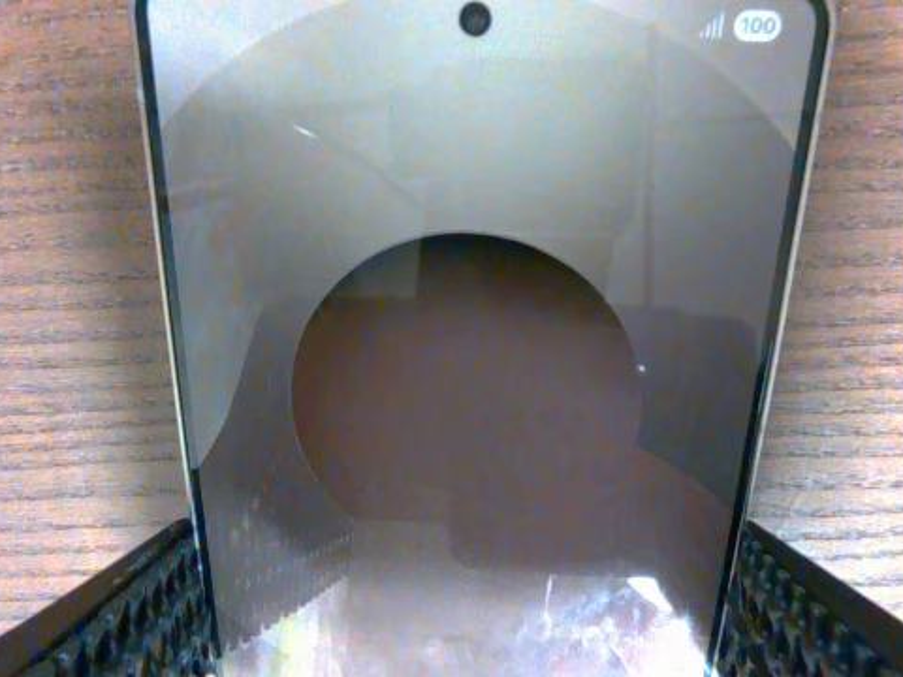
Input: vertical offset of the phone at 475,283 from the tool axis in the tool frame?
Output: Up 45 mm
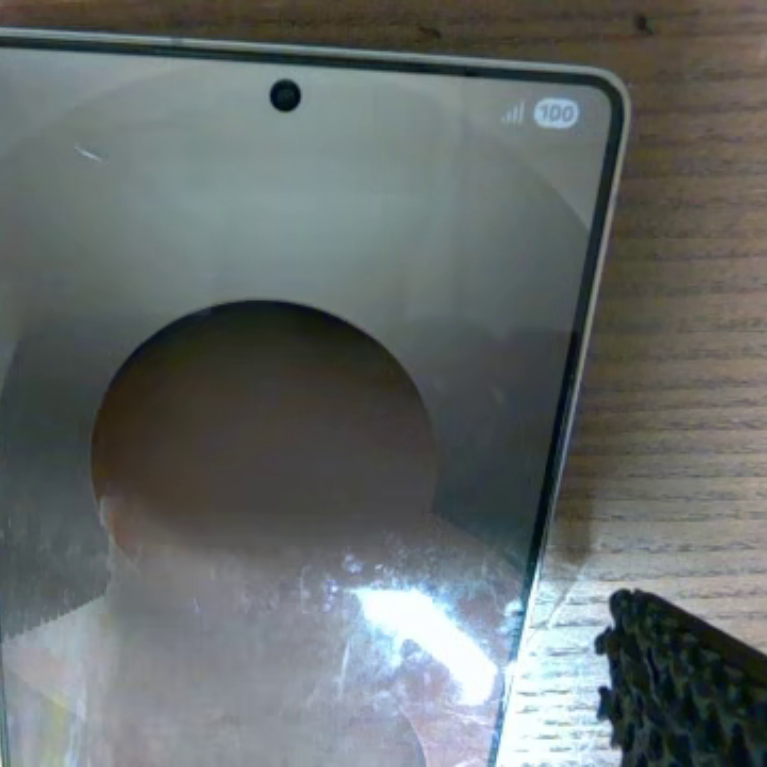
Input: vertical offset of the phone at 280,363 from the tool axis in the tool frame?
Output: Up 36 mm
